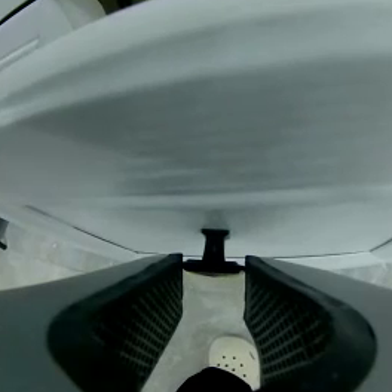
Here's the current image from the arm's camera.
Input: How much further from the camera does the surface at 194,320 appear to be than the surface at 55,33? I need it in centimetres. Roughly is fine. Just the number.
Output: 43
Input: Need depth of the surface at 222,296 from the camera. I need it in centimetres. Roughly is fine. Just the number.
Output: 59
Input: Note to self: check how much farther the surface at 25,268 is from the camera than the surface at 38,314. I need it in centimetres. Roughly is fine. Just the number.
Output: 78
